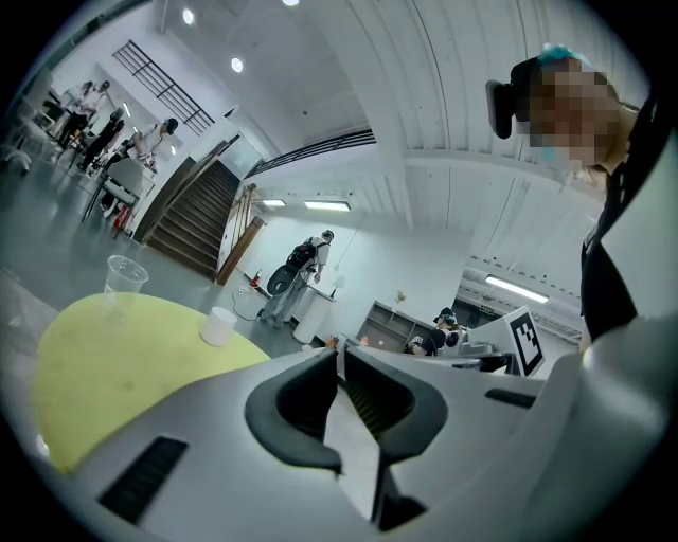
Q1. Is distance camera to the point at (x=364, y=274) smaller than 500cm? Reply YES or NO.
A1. YES

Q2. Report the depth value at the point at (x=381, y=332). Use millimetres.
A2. Maybe 1998mm.

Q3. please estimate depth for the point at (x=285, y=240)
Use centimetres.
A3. I'd say 396.7cm.

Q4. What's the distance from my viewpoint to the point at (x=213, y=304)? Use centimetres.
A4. Roughly 153.3cm from the viewpoint.

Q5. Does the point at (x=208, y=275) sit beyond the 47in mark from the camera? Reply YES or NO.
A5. YES

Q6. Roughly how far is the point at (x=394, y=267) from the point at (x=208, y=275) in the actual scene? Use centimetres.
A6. The distance is about 292.3cm.

